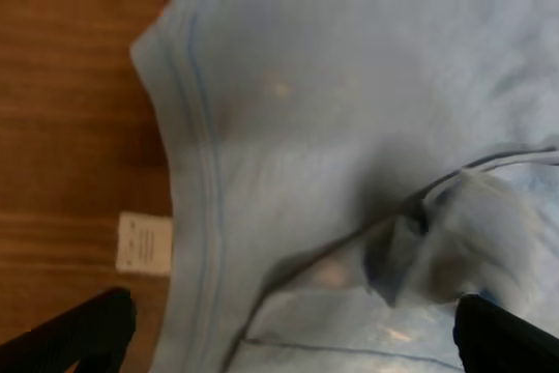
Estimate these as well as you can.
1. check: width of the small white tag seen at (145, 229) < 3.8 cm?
yes
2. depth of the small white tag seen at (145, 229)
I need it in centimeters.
Its depth is about 15 cm.
